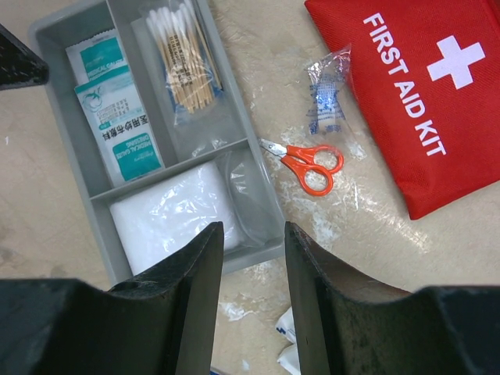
Q1. Given the gripper's current pointing direction, how far ahead of the fingertips is the red pouch? No need to be exact. Reply in plain English.
A1. The gripper's remaining advance to be level with the red pouch is 13 centimetres.

Q2. What is the projected distance from the fingertips to the small packet at [112, 105] along the approach direction? No need to be exact. Reply in plain English.
A2. The small packet at [112, 105] lies ahead of the gripper tips, along the gripper axis, by 14 centimetres.

Q3. Ignoring left-right and up-down, how far ahead of the fingers along the tool axis is the grey divided tray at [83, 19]? No need to be exact. Reply in plain English.
A3. The forward offset of the grey divided tray from the gripper's fingertips along the approach axis is 18 centimetres.

Q4. Is the red pouch left or right of the gripper, and by how much? No need to be exact. Reply in plain English.
A4. The arm's lateral step to align the jaws with the red pouch is 12 centimetres to the right.

Q5. Is the grey divided tray positioned to the left or right of the gripper in this frame? Reply in plain English.
A5. To grasp the grey divided tray, the jaws have to slide left.

